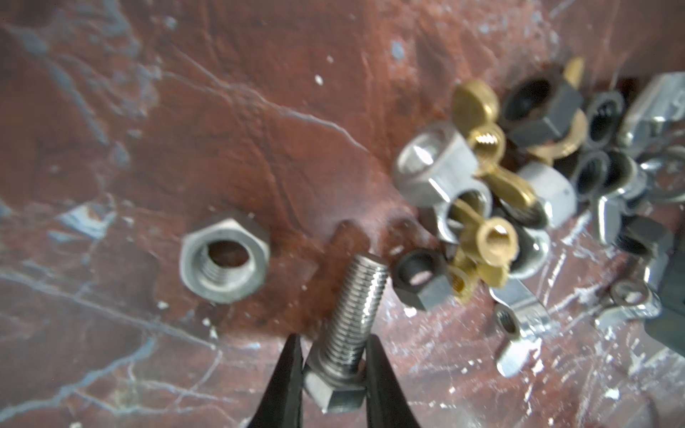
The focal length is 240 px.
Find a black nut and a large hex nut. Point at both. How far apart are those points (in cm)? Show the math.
Black nut: pixel (538, 100), depth ≈ 8.1 cm
Large hex nut: pixel (224, 284), depth ≈ 7.5 cm
Gap across the image ≈ 11.8 cm
Depth gap = 8.1 - 7.5 = 0.6 cm
Total distance = √(gap across the image² + depth gap²) = √(11.8² + 0.6²) = 11.8 cm
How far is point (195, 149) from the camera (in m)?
0.071
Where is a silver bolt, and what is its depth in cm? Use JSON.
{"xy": [334, 376], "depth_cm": 7.9}
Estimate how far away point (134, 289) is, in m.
0.078
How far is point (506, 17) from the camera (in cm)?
8.3
